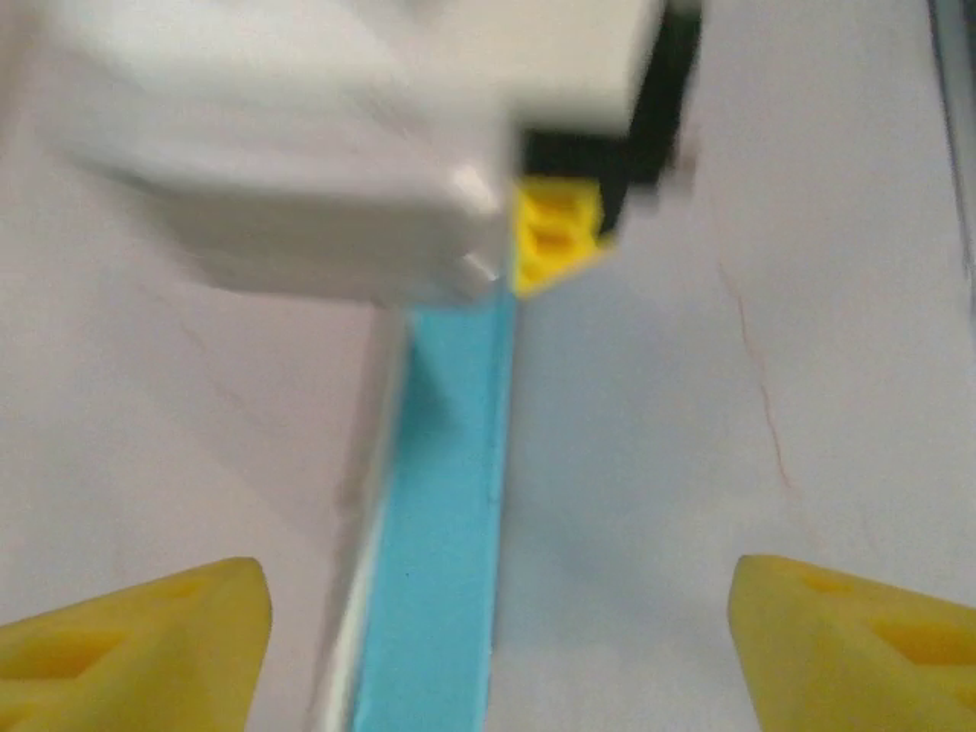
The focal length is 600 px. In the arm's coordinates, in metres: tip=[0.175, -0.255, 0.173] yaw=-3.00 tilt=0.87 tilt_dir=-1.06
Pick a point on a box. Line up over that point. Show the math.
Box: at (443, 534)
Where the gripper would land: (661, 582)
Error right in the image ≈ -0.023 m
Error up in the image ≈ 0.011 m
Image right, in the arm's axes = (cos(yaw), sin(yaw)) = (cos(-3.00), sin(-3.00)) = (-0.990, -0.141)
Image up, in the arm's axes = (-sin(yaw), cos(yaw)) = (0.141, -0.990)
Move = error right × image right + error up × image up = -0.023 × (-0.990, -0.141) + 0.011 × (0.141, -0.990) = (0.024, -0.008) m
Target = tip + move = (0.175, -0.255) + (0.024, -0.008) = (0.199, -0.263) m
Distance to move = √(0.024² + (-0.008)²) = 0.025 m
Already lined up (within 0.02 m)? 0.025 ≥ 0.02, so no
